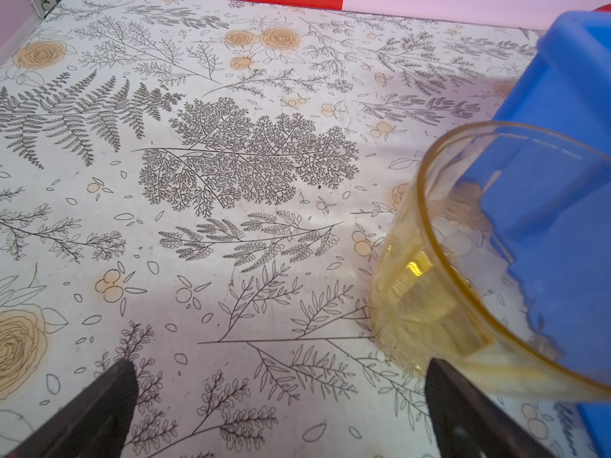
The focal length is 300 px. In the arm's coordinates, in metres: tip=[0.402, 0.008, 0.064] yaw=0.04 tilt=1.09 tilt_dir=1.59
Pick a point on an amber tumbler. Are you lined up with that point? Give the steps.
Amber tumbler: at (539, 270)
Where the gripper would land, going straight down: (277, 397)
Gap right in the image ≈ 0.140 m
Gap up in the image ≈ 0.051 m
Image right, in the arm's axes = (cos(yaw), sin(yaw)) = (cos(0.04), sin(0.04)) = (0.999, 0.040)
Image up, in the arm's axes = (-sin(yaw), cos(yaw)) = (-0.040, 0.999)
Move = gap right × image right + gap up × image up = 0.140 × (0.999, 0.040) + 0.051 × (-0.040, 0.999) = (0.138, 0.057) m
New position = tip + move = (0.402, 0.008) + (0.138, 0.057) = (0.540, 0.065) m
Length of the move = √(0.138² + 0.057²) = 0.149 m
Lined up (within 0.02 m)? 0.149 ≥ 0.02, so no
